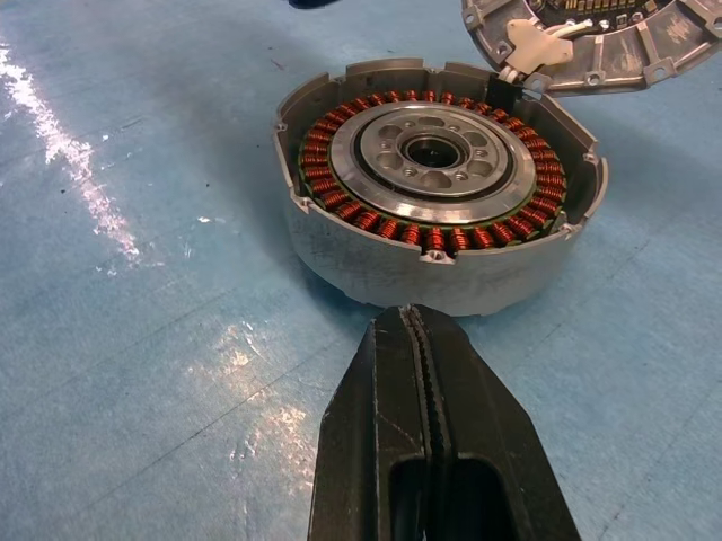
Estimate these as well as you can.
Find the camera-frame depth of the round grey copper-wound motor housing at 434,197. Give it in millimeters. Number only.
125

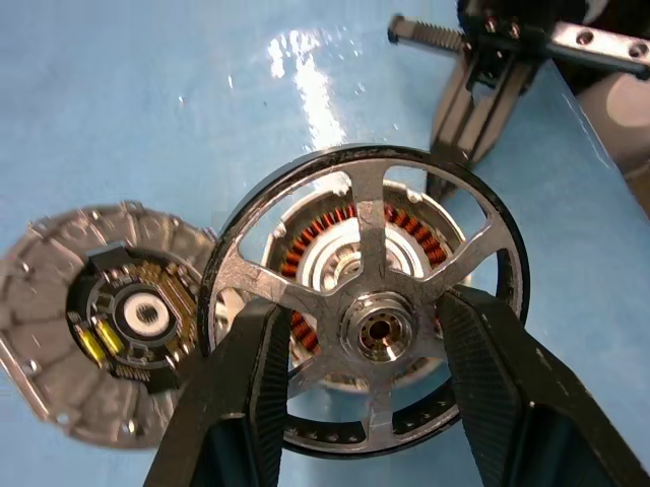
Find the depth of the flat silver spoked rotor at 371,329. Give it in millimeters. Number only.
99

